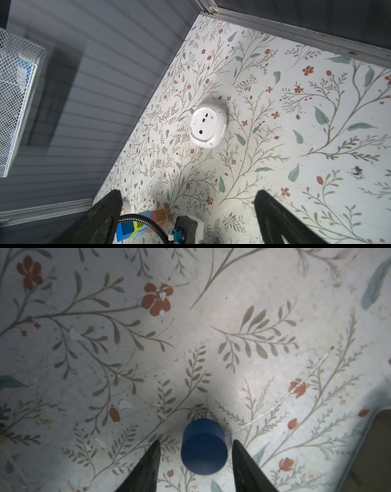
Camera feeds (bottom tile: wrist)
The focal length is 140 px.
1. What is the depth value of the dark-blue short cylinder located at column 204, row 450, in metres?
About 0.085m from the camera.
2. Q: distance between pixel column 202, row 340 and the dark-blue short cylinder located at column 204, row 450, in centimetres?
That's roughly 6.4cm.
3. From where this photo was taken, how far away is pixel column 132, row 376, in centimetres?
That's 9.3cm.
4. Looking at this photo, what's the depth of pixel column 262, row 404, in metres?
Roughly 0.094m from the viewpoint.
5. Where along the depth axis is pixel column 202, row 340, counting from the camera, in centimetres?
Roughly 8.7cm.
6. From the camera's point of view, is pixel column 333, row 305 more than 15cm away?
No
